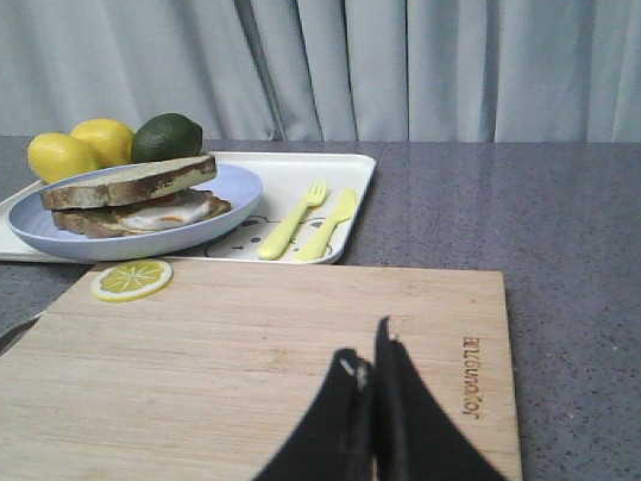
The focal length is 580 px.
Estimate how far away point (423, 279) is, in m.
0.440
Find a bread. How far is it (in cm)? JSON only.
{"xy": [143, 181], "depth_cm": 47.4}
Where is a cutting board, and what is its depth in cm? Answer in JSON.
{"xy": [132, 413], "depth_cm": 33.0}
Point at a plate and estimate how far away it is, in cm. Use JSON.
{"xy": [238, 185], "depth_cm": 60.2}
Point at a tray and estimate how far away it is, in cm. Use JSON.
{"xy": [286, 173], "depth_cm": 68.7}
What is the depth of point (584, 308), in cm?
42.6
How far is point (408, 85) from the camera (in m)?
0.749
